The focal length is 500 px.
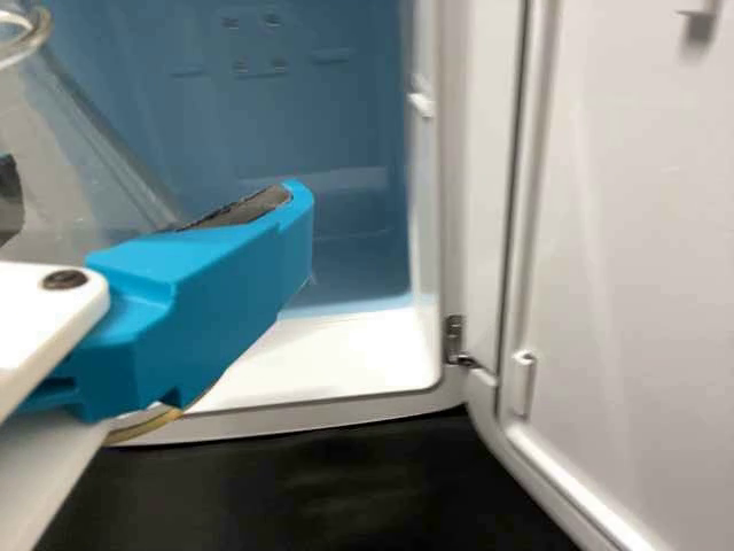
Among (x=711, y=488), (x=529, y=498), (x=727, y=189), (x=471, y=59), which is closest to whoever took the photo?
(x=727, y=189)

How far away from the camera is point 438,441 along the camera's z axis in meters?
0.296

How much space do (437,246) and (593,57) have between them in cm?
11.1

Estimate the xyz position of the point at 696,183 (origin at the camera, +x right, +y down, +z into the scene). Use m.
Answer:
(0.093, -0.026, 0.140)

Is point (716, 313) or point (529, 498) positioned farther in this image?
point (529, 498)

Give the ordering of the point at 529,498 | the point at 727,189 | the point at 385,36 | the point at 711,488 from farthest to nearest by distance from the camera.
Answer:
the point at 385,36 → the point at 529,498 → the point at 711,488 → the point at 727,189

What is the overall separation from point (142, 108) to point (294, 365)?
0.765 feet

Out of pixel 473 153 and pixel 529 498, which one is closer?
pixel 473 153

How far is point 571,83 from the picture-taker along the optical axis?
0.165 metres

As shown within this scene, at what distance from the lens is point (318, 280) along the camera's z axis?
1.310ft

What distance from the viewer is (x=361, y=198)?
431 mm

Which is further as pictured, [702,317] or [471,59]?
[471,59]

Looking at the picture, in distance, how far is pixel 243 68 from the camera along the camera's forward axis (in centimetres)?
37.7

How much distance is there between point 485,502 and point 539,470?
0.039 meters

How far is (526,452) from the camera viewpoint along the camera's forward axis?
0.805ft

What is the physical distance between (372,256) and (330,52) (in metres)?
0.160

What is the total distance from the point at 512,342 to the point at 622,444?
2.27 inches

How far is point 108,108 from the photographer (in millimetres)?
374

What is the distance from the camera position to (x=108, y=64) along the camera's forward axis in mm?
363

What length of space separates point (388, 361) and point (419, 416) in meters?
0.039

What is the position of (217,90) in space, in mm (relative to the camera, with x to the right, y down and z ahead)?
(-110, -142, 383)

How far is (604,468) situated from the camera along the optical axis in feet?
0.688

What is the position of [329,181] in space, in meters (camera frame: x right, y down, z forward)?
(-0.028, -0.080, 0.424)
